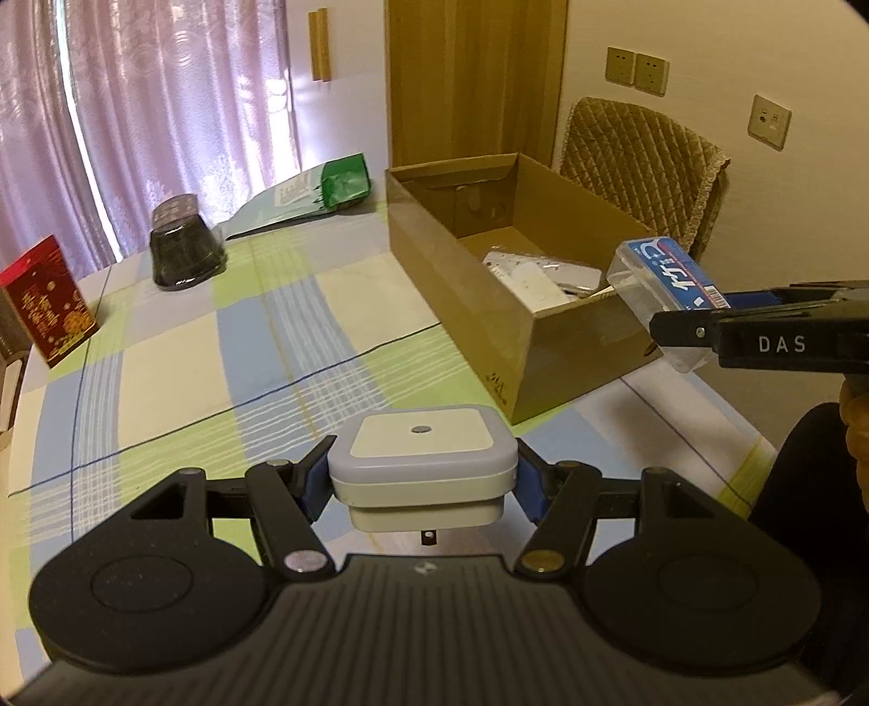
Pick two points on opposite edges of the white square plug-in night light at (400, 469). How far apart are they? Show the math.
Actual span ≈ 5.6 cm
Opposite edges: (329, 474), (517, 463)
Apparent span = √((517 − 329)² + (474 − 463)²) = 188 px
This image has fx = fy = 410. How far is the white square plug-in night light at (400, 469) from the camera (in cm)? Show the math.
Depth = focal length × actual span / apparent span = 410 × 5.6 / 188 = 12.2 cm
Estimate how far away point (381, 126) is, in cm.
76.9
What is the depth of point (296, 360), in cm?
42.6
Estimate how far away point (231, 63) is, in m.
1.046
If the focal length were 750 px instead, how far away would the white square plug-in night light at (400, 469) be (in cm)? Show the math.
Depth = focal length × actual span / apparent span = 750 × 5.6 / 188 = 22.3 cm
